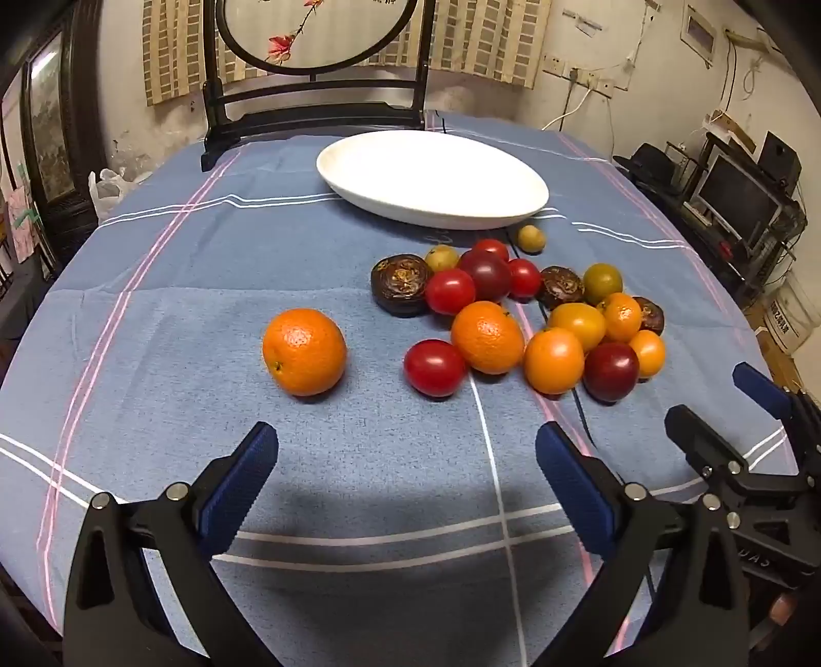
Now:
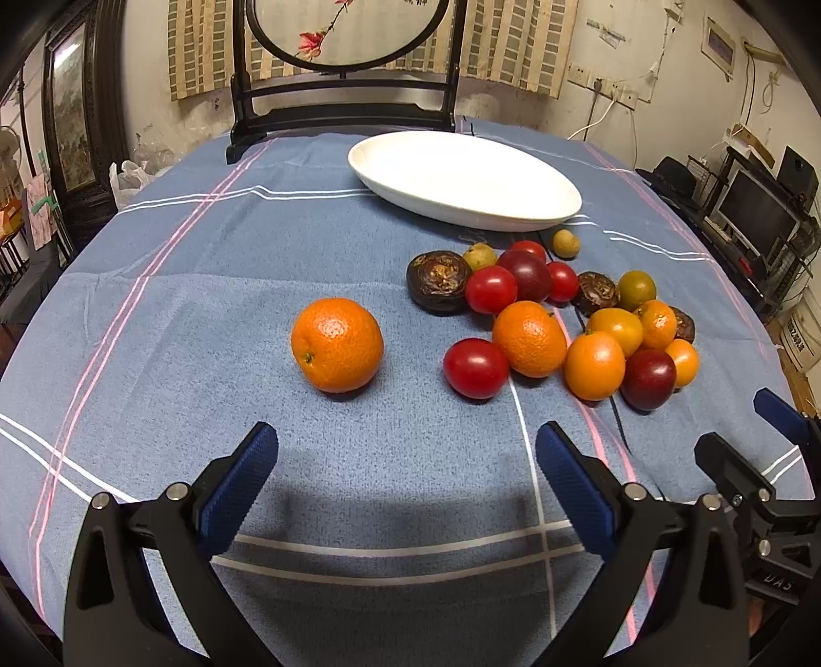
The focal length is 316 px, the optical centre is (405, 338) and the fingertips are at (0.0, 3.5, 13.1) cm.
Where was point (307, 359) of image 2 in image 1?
[277, 367]
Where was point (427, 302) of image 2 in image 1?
[390, 305]
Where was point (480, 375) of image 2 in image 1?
[437, 374]
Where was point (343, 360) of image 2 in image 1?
[308, 368]
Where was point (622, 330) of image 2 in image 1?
[583, 325]
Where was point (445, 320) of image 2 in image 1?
[408, 321]
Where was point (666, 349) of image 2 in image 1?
[629, 341]
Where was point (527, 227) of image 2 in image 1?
[493, 224]
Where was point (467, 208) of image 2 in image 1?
[431, 211]
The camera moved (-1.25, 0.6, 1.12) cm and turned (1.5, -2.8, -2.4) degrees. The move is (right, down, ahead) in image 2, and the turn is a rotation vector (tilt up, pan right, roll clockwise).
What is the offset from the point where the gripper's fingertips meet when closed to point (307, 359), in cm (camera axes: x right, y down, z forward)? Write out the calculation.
In image 1: (277, 367)
Lens distortion: too large to triangulate
Depth ≈ 13.7 cm
Right of the camera ≈ -4.4 cm
Down from the camera ≈ 1.0 cm
From the fingertips = (right, down, depth) - fingertips = (-4.4, 1.0, 13.7) - (0.0, 3.5, 13.1) = (-4.4, -2.5, 0.6) cm
Would closing now pinch that exact spot? no
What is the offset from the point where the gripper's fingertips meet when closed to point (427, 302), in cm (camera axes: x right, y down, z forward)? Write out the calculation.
In image 1: (390, 305)
Lens distortion: small
With the camera's turn undone = (390, 305) rotated by (-1.5, 2.8, 2.4) degrees = (407, 313)
Disparity in x = 407 - 427 = -20 px
Pixels from centre = 407 - 405 = 2 px
Depth = (focal length × move right - pixels from centre × move ahead) / disparity = (316 × (-1.25) - 2 × 1.12) / (-20) = (-395 - 2.24) / (-20) = -397.24 / (-20) = 19.9 cm
Right of the camera = (x - centre x) × depth / focal length = (427 - 405) × 19.9 / 316 = 1.4 cm
Down from the camera = (y - centre y) × depth / focal length = (302 - 338) × 19.9 / 316 = -2.3 cm
From the fingertips = (right, down, depth) - fingertips = (1.4, -2.3, 19.9) - (0.0, 3.5, 13.1) = (1.4, -5.8, 6.8) cm
Would closing now pinch that exact spot? no
